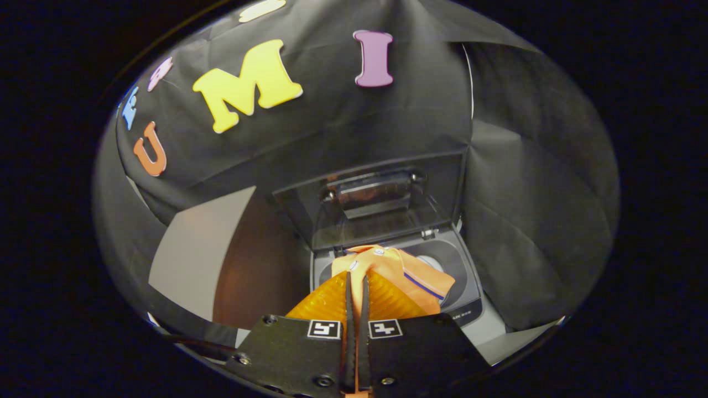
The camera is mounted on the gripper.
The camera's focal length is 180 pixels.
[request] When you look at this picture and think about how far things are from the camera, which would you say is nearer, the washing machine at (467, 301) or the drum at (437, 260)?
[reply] washing machine
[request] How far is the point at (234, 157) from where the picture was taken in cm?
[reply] 53.7
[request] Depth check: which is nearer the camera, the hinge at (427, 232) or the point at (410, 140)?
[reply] hinge at (427, 232)
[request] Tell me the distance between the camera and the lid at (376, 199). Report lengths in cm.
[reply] 32.5
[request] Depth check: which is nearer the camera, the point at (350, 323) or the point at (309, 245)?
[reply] point at (350, 323)
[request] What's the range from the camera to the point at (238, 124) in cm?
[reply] 45.3
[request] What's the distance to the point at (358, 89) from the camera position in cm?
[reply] 49.2
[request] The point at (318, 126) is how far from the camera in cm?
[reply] 56.2
